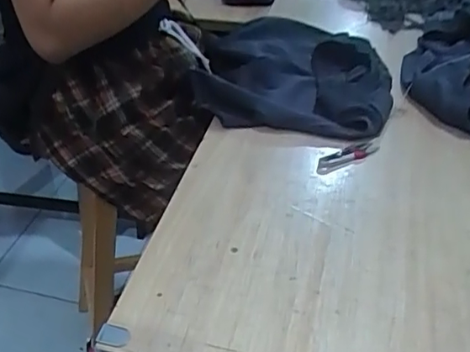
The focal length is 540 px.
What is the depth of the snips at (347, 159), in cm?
71.0
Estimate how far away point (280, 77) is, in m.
0.84
